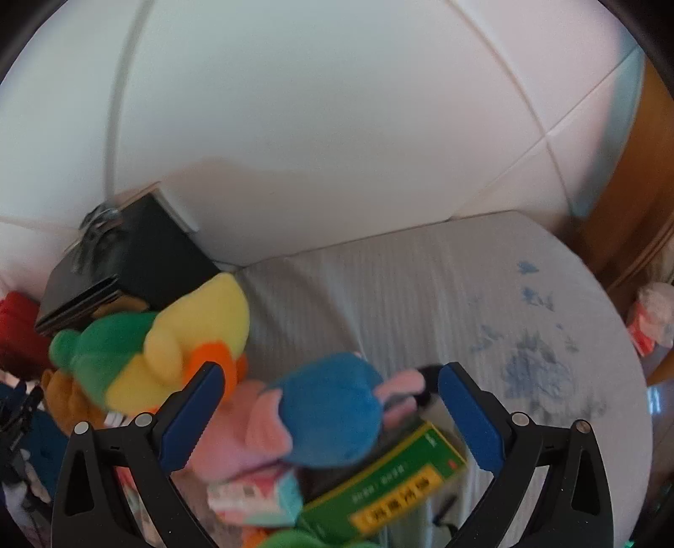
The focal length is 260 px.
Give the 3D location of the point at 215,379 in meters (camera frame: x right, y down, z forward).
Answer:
(-0.050, 0.038, 0.098)

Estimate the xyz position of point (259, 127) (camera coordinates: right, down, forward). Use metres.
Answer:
(-0.078, -0.170, 0.231)

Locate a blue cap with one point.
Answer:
(324, 417)

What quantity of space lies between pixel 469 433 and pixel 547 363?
0.662ft

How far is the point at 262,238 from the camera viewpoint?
0.345 metres

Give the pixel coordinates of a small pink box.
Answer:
(249,498)

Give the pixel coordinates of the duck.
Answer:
(169, 350)

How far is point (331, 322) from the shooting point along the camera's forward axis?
25.6cm

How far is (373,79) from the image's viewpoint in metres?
0.196

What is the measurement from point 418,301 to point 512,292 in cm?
10.7

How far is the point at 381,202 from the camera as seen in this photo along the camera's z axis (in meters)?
0.325

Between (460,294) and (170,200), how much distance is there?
1.203 feet

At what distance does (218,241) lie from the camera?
0.349m

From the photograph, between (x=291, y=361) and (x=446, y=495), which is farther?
(x=291, y=361)

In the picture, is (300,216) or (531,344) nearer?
(531,344)

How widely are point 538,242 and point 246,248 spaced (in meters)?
0.387

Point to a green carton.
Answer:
[392,493]

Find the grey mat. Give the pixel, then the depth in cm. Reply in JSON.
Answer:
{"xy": [464, 295], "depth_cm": 24.0}

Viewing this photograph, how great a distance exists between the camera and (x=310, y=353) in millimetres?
244

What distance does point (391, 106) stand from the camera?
221mm

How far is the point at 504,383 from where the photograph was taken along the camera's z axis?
19.3 cm

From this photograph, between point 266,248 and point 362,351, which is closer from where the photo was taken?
point 362,351
